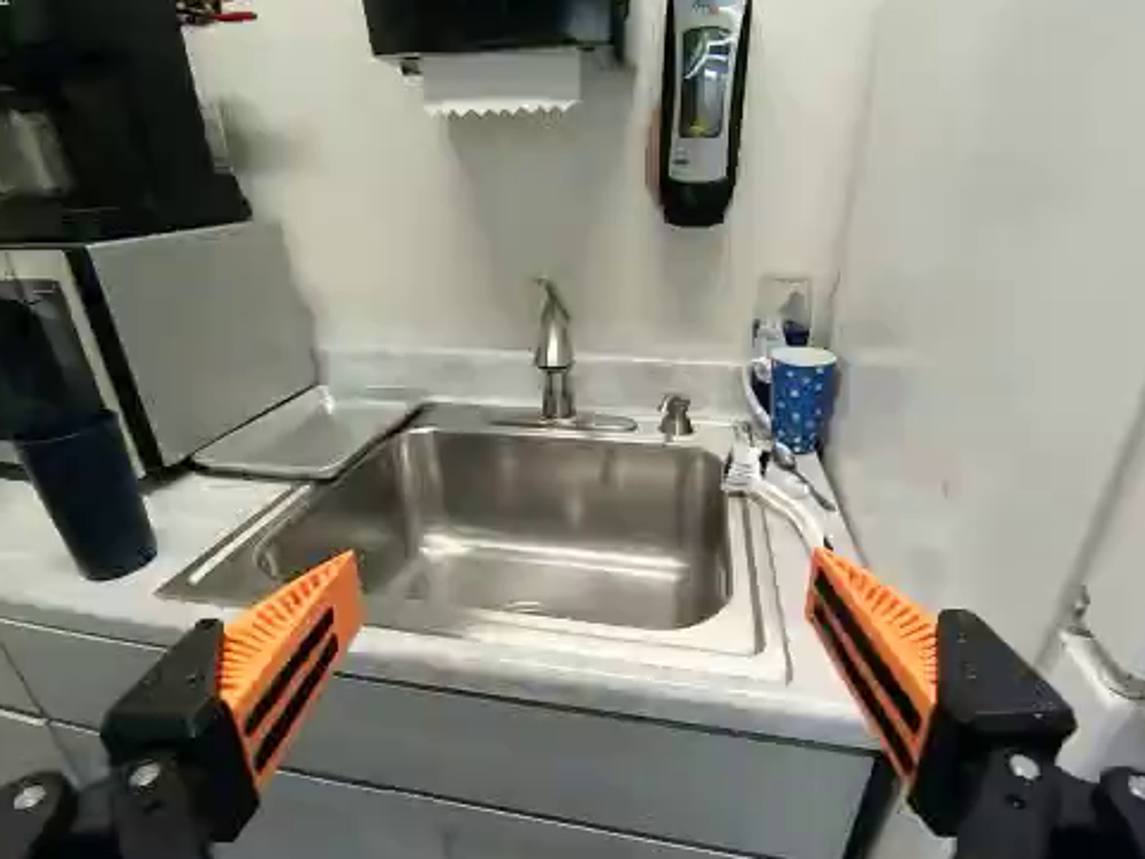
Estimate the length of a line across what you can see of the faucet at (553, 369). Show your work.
True size ≈ 22.3 cm
Edge pixels: (550, 281), (556, 419)
Size in pixels = √((556 - 550)² + (419 - 281)²) = 138 px
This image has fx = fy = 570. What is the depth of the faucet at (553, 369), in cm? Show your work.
Depth = focal length · true size / size in pixels = 570 · 22.3 / 138 = 92.1 cm
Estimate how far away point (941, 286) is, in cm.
46.0
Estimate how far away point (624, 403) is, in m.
1.01
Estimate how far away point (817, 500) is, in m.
0.71
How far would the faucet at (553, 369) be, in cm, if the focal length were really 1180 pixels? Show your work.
Depth = focal length · true size / size in pixels = 1180 · 22.3 / 138 = 190.7 cm
